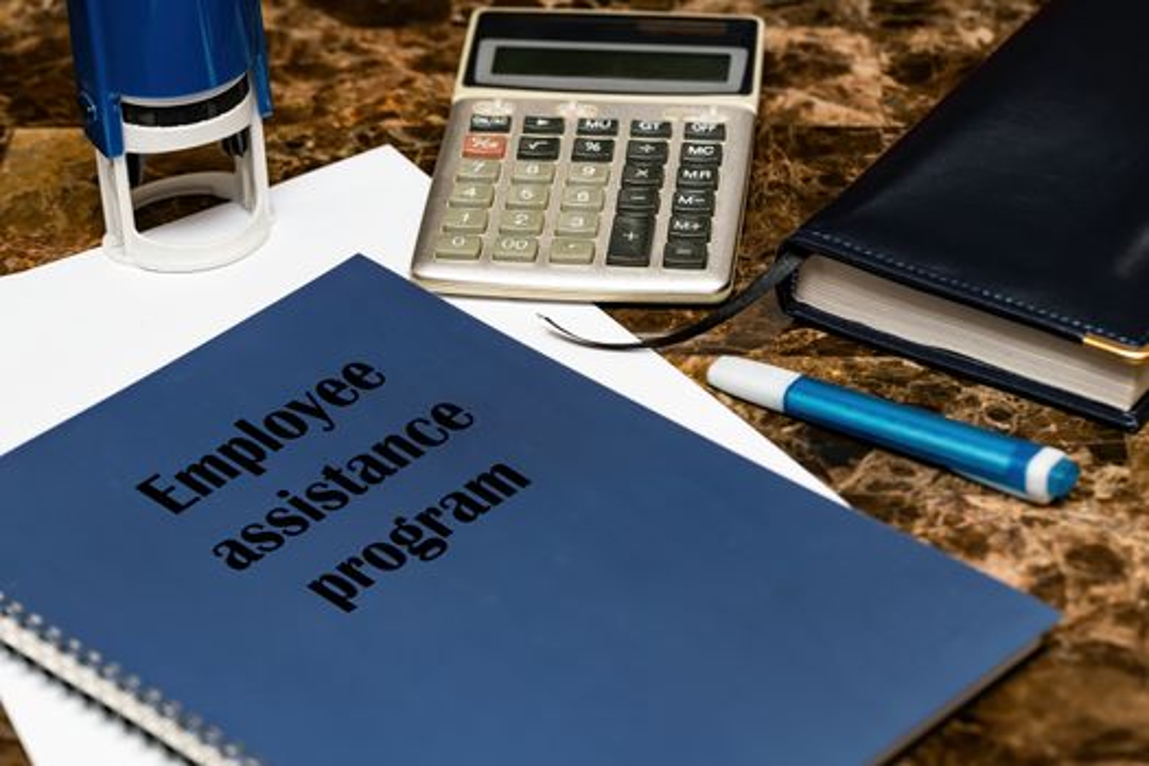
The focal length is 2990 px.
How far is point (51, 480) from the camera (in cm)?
91.3
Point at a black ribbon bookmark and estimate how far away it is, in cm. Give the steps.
Pixel: (701, 325)
Edges: (572, 342), (802, 259)
Apparent span = sqrt((802 - 572)^2 + (342 - 259)^2) = 245 px
Real span: about 7.8 cm
Distance = focal length * real span / apparent span = 2990 * 7.8 / 245 = 95.2 cm
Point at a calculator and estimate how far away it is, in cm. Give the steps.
Pixel: (596, 158)
Edges: (412, 263), (758, 71)
Apparent span = sqrt((758 - 412)^2 + (263 - 71)^2) = 396 px
Real span: about 13.5 cm
Distance = focal length * real span / apparent span = 2990 * 13.5 / 396 = 101.9 cm
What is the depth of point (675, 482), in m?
0.909
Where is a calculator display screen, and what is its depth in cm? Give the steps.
Pixel: (613, 53)
Edges: (471, 51), (756, 55)
Apparent span = sqrt((756 - 471)^2 + (55 - 51)^2) = 285 px
Real span: about 10.1 cm
Distance = focal length * real span / apparent span = 2990 * 10.1 / 285 = 106.0 cm
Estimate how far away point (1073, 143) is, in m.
0.984
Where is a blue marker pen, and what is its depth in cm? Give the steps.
Pixel: (904, 427)
Edges: (712, 366), (1075, 480)
Apparent span = sqrt((1075 - 712)^2 + (480 - 366)^2) = 380 px
Real span: about 11.7 cm
Distance = focal length * real span / apparent span = 2990 * 11.7 / 380 = 92.1 cm
